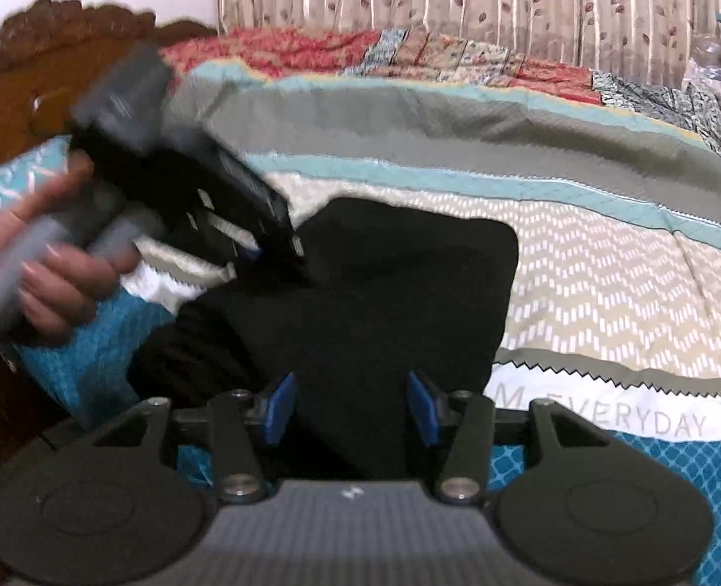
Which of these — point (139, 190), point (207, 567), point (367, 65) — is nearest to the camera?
point (207, 567)

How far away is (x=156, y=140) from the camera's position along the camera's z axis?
0.136 m

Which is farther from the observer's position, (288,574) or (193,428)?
(193,428)

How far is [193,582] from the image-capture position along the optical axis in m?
0.033

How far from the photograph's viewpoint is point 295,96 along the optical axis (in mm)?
691

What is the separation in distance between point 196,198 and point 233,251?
5.4 cm

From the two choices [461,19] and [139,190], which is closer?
[139,190]

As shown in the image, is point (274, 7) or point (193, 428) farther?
point (274, 7)

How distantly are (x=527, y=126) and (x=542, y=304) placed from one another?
0.389 m

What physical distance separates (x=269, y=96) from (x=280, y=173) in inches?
10.23

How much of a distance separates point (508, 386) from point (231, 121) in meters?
0.800

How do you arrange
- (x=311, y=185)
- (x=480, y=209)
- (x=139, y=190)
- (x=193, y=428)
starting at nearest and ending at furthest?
1. (x=193, y=428)
2. (x=139, y=190)
3. (x=480, y=209)
4. (x=311, y=185)

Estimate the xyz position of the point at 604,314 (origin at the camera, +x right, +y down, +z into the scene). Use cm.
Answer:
(19.0, 1.6, 24.6)

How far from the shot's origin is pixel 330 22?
112.8 centimetres

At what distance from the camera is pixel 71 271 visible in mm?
133

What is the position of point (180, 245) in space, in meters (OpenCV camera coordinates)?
(-0.109, -0.029, 0.207)

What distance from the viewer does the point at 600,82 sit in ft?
2.538

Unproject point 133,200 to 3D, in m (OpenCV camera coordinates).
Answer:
(-0.117, -0.048, 0.164)

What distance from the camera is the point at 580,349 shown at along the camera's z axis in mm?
223

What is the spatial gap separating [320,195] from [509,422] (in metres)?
0.457

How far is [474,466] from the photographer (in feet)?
0.206

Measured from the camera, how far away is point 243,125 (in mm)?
737

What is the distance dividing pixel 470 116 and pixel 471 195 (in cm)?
20.2
